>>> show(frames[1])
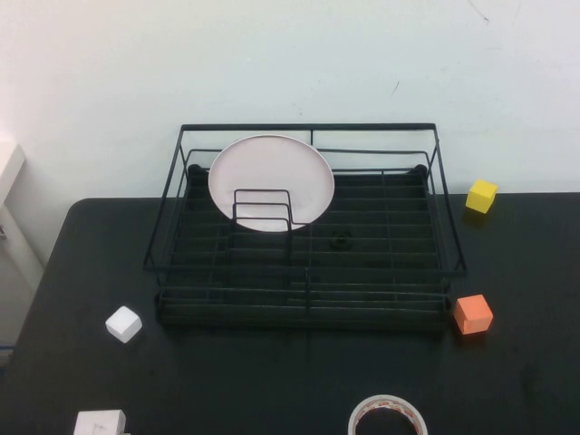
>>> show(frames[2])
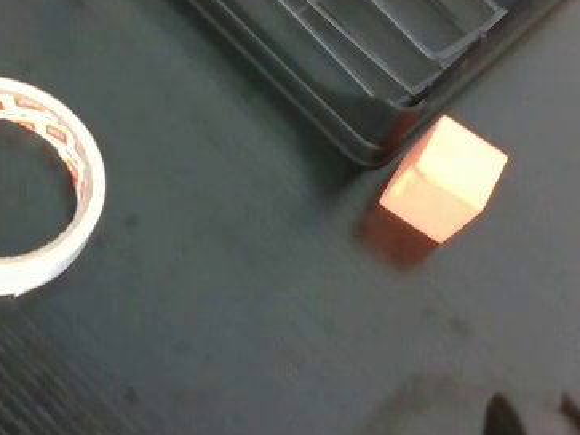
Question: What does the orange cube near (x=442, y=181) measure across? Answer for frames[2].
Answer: Roughly 4.1 cm.

